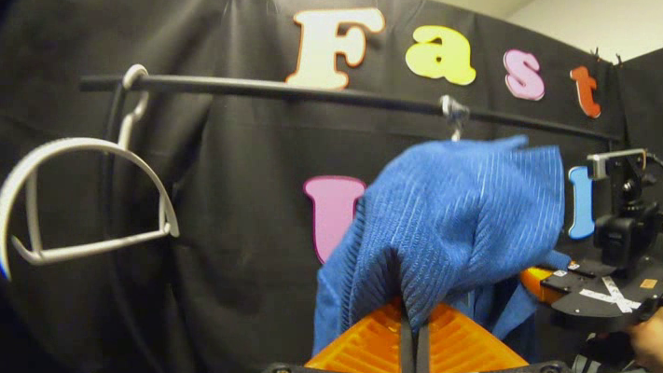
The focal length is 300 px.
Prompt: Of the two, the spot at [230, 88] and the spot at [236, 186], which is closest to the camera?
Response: spot at [230, 88]

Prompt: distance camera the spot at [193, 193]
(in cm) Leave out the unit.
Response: 65.6

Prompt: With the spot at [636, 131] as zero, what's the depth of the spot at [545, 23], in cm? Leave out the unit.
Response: 83.2

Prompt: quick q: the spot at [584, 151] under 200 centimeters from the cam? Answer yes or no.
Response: Yes.

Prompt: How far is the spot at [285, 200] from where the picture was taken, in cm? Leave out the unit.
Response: 71.1

